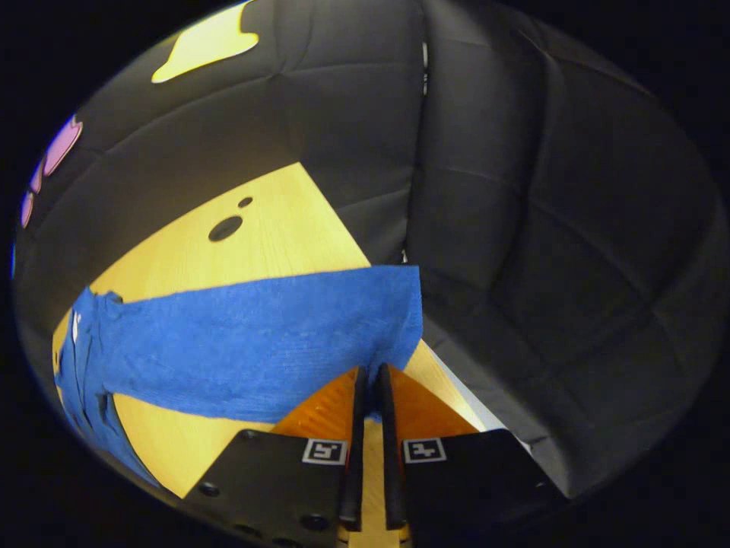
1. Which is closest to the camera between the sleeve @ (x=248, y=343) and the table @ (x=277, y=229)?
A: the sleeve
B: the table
A: the sleeve
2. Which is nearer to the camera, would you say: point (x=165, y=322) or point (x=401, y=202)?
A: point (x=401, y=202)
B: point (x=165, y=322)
B: point (x=165, y=322)
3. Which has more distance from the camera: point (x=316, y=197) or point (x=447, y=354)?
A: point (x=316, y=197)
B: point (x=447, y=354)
B: point (x=447, y=354)
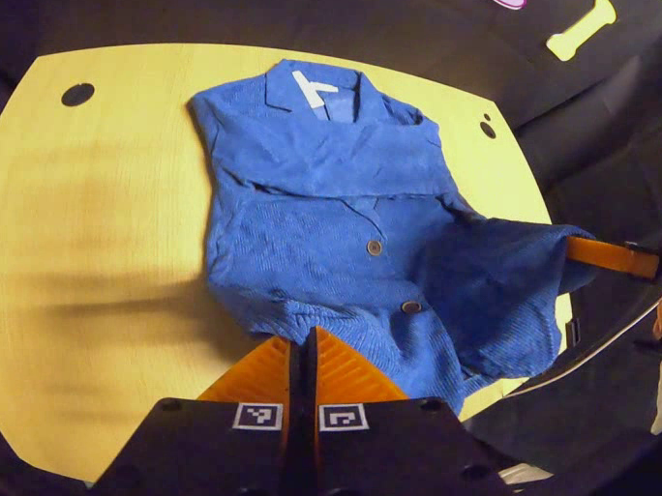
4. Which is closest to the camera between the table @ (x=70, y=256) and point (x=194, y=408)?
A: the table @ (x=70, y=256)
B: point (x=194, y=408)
B: point (x=194, y=408)
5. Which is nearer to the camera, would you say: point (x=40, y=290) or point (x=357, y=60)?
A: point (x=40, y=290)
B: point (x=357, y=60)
A: point (x=40, y=290)
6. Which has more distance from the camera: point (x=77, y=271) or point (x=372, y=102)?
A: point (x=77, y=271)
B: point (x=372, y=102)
B: point (x=372, y=102)
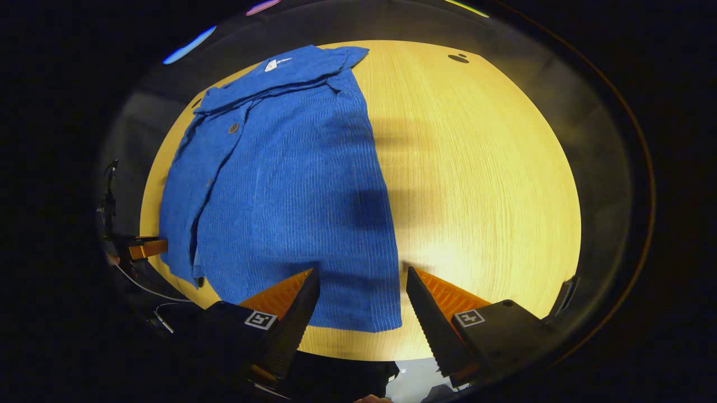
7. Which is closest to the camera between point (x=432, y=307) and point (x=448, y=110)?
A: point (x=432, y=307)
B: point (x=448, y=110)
A: point (x=432, y=307)
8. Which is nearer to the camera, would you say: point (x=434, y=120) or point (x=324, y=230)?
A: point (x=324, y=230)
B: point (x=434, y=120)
A: point (x=324, y=230)
